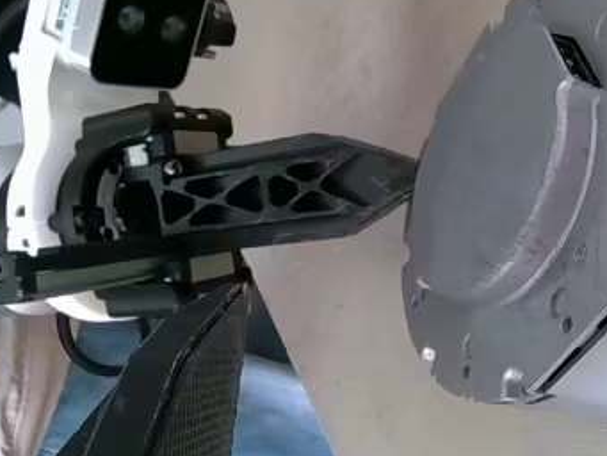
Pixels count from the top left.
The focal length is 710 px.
Along the camera's viewing axis, the point at x=479, y=129 is 6.0 inches out.
Comparing the lid near x=543, y=186 and the point at x=132, y=116, the more distant object is the point at x=132, y=116.
As the crow flies, the point at x=132, y=116 to the lid near x=543, y=186 is 4.6 inches.
